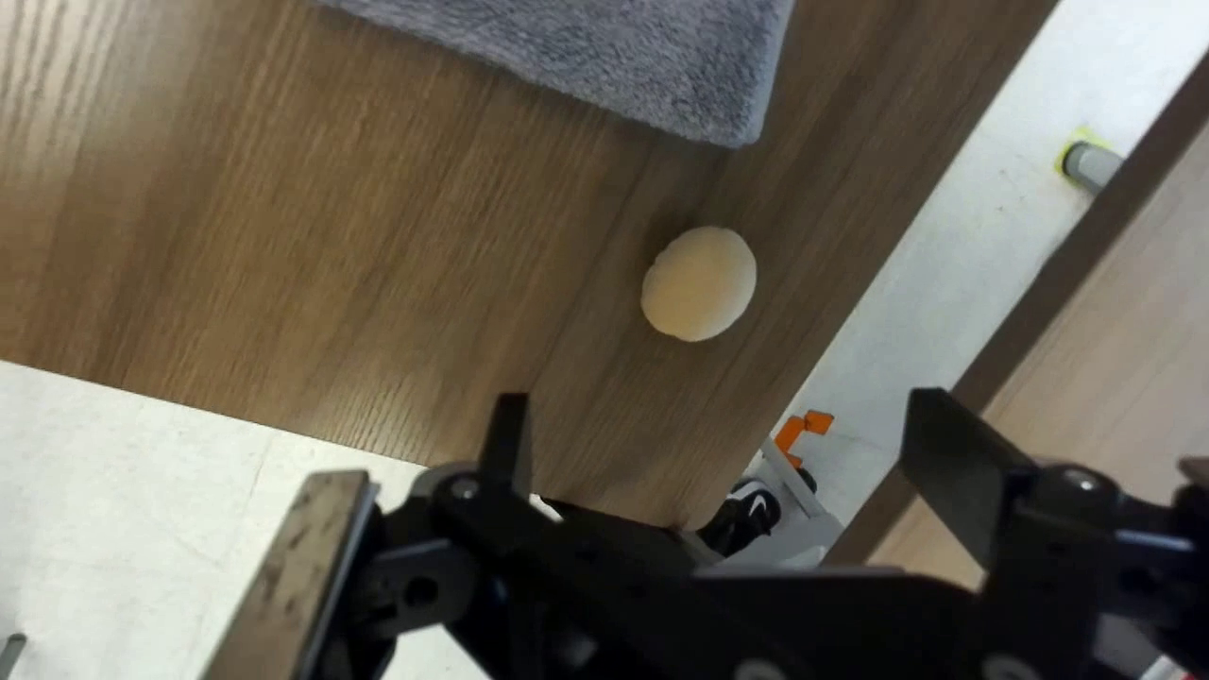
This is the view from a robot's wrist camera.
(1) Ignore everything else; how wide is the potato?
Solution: Something like 57 mm.
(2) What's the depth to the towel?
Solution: Somewhere near 265 mm.
